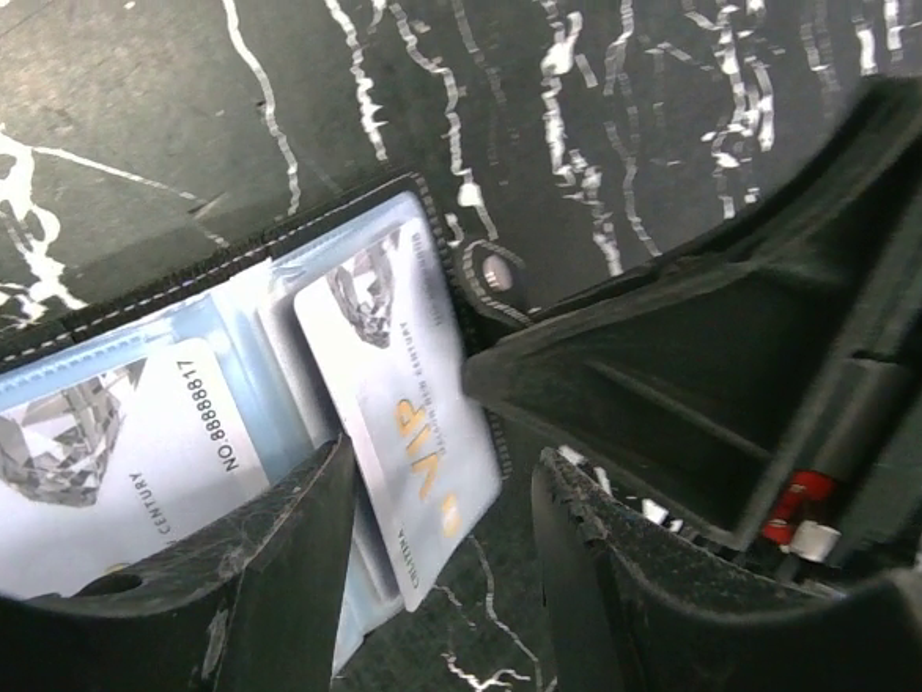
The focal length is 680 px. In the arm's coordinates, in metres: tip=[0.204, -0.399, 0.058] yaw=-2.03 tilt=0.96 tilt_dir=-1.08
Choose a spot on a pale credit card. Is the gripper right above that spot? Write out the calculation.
Pale credit card: at (372, 312)
Spot straight below the gripper: (370, 439)
Gap right in the picture ≈ 0.001 m
Gap up in the picture ≈ 0.031 m
Picture right, in the arm's axes = (cos(yaw), sin(yaw)) = (cos(-2.03), sin(-2.03)) = (-0.443, -0.896)
Picture up, in the arm's axes = (-sin(yaw), cos(yaw)) = (0.896, -0.443)
Move = gap right * picture right + gap up * picture up = 0.001 * (-0.443, -0.896) + 0.031 * (0.896, -0.443) = (0.027, -0.015) m
Goal = tip + move = (0.204, -0.399) + (0.027, -0.015) = (0.231, -0.414) m
Length of the move = sqrt(0.027^2 + (-0.015)^2) = 0.031 m
Lined up (within 0.02 m)? 0.031 >= 0.02, so no
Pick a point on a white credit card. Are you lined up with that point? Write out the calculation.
White credit card: at (76, 483)
Spot straight below the gripper: (370, 439)
Gap right in the picture ≈ -0.066 m
Gap up in the picture ≈ 0.000 m
Picture right, in the arm's axes = (cos(yaw), sin(yaw)) = (cos(-2.03), sin(-2.03)) = (-0.443, -0.896)
Picture up, in the arm's axes = (-sin(yaw), cos(yaw)) = (0.896, -0.443)
Move = gap right * picture right + gap up * picture up = -0.066 * (-0.443, -0.896) + 0.000 * (0.896, -0.443) = (0.029, 0.059) m
Goal = tip + move = (0.204, -0.399) + (0.029, 0.059) = (0.233, -0.340) m
Length of the move = sqrt(0.029^2 + 0.059^2) = 0.066 m
Lined up (within 0.02 m)? 0.066 >= 0.02, so no
